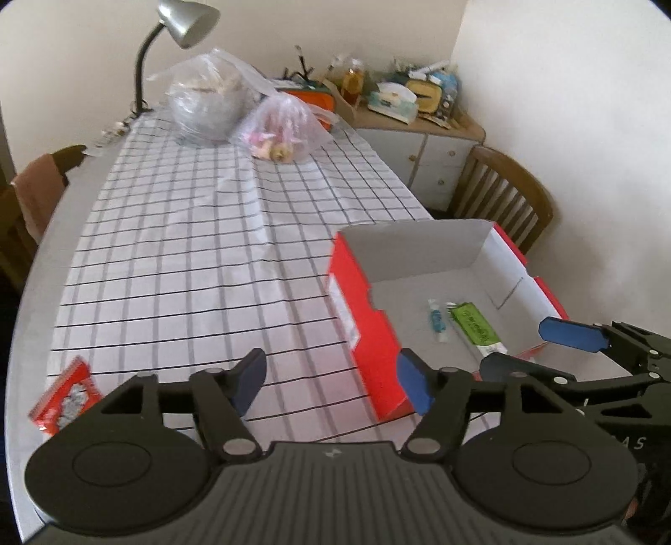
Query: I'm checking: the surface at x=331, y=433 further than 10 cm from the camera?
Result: yes
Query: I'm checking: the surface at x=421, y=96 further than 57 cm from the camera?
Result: yes
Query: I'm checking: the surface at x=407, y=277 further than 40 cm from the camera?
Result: yes
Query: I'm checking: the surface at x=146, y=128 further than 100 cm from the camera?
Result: no
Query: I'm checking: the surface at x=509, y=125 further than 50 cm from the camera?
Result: yes
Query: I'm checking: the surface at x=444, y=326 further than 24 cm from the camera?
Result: yes
